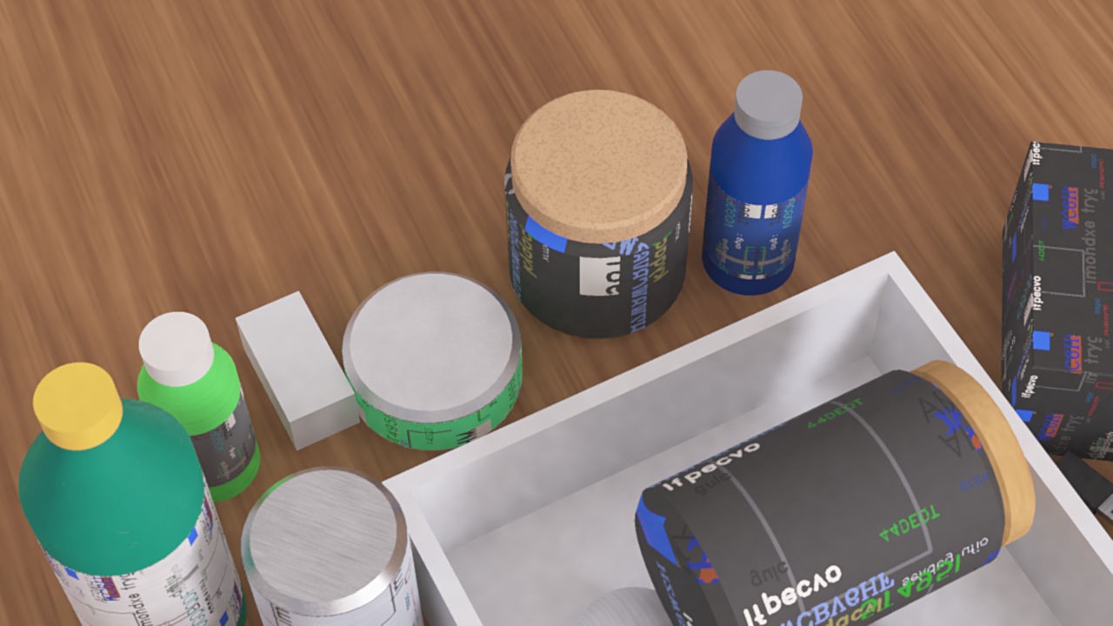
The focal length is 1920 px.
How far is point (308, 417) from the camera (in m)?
0.90
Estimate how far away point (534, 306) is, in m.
0.94
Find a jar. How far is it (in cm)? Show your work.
Position in the image: (841, 508)
Edge pixels: (662, 602), (1014, 433)
Size in pixels = sqrt((1014 - 662)**2 + (602 - 433)**2) = 390 px
Actual size ~ 15.9 cm
Distance from the camera = focal length * actual size / size in pixels = 1920 * 15.9 / 390 = 78.3 cm
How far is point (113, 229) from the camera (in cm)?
98.8
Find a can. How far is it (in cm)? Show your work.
Position in the image: (433, 360)
Edge pixels: (345, 373), (521, 348)
Size in pixels = sqrt((521 - 345)**2 + (373 - 348)**2) = 178 px
Actual size ~ 8.3 cm
Distance from the camera = focal length * actual size / size in pixels = 1920 * 8.3 / 178 = 89.5 cm
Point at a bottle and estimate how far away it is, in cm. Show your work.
Position in the image: (757, 187)
Edge pixels: (709, 175), (806, 190)
Size in pixels = sqrt((806 - 709)**2 + (190 - 175)**2) = 98 px
Actual size ~ 4.6 cm
Distance from the camera = focal length * actual size / size in pixels = 1920 * 4.6 / 98 = 90.1 cm
